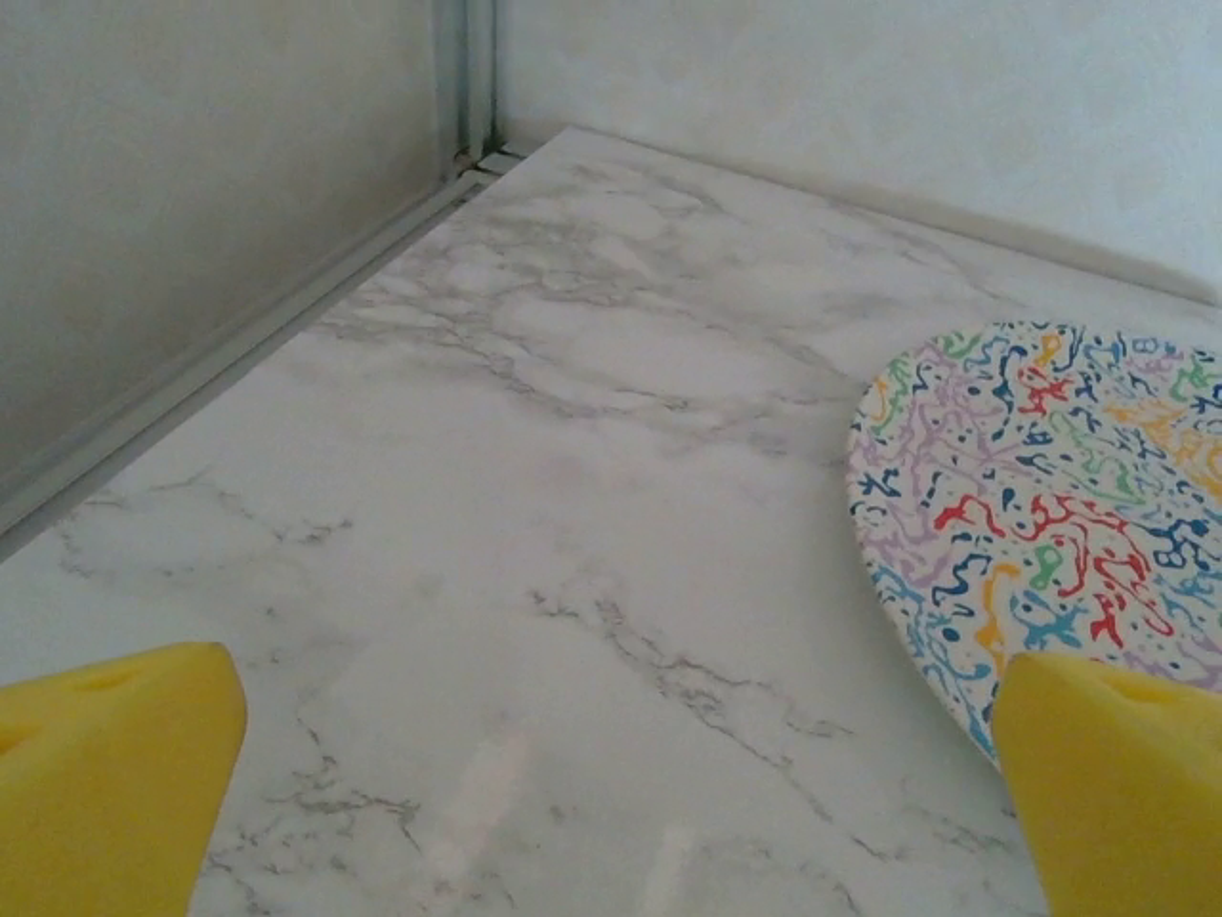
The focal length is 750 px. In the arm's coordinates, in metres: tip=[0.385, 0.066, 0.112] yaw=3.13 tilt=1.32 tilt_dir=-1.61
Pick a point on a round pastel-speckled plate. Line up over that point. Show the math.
Round pastel-speckled plate: at (1051, 516)
Going straight down, the gripper lands at: (562, 915)
Offset right in the picture ≈ 0.154 m
Offset up in the picture ≈ 0.118 m
Picture right, in the arm's axes = (cos(yaw), sin(yaw)) = (cos(3.13), sin(3.13)) = (-1.000, 0.012)
Picture up, in the arm's axes = (-sin(yaw), cos(yaw)) = (-0.012, -1.000)
Move = offset right × picture right + offset up × picture up = 0.154 × (-1.000, 0.012) + 0.118 × (-0.012, -1.000) = (-0.155, -0.116) m
Target = tip + move = (0.385, 0.066) + (-0.155, -0.116) = (0.230, -0.050) m
Length of the move = √((-0.155)² + (-0.116)²) = 0.194 m
Lined up before moving (within 0.02 m)? 0.194 ≥ 0.02, so no
